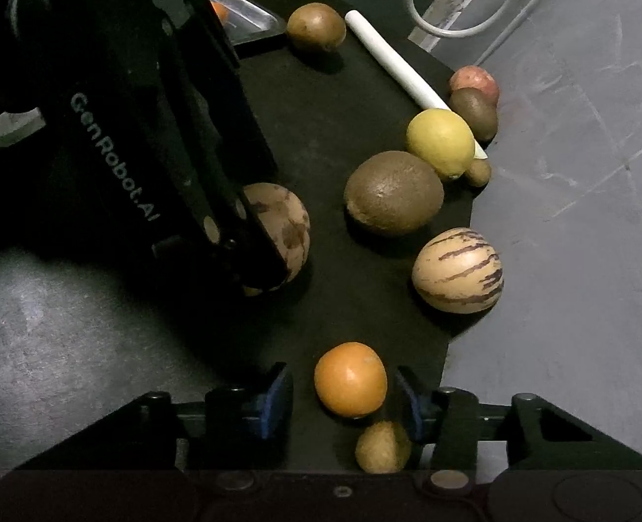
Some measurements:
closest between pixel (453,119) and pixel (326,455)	pixel (326,455)
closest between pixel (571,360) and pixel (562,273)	pixel (571,360)
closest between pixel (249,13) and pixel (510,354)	pixel (510,354)
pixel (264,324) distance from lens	7.0 inches
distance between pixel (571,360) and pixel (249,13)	15.6 inches
